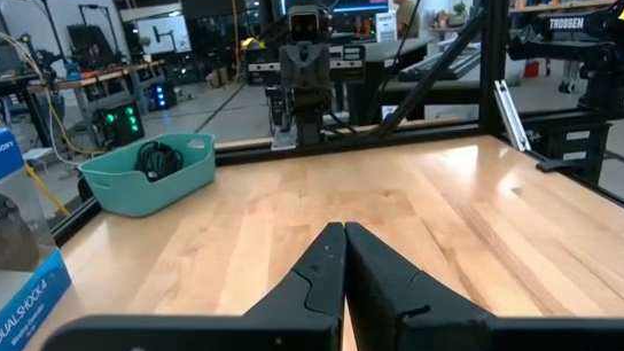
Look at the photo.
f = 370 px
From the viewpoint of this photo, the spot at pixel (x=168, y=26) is 5.267 meters away.
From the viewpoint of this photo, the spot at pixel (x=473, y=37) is 0.688 meters away.
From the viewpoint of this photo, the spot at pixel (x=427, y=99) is 0.914 meters away.
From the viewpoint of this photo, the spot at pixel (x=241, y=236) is 0.477 meters away.
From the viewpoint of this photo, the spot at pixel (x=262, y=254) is 0.433 meters away.
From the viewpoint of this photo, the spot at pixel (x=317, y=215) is 0.510 meters away.
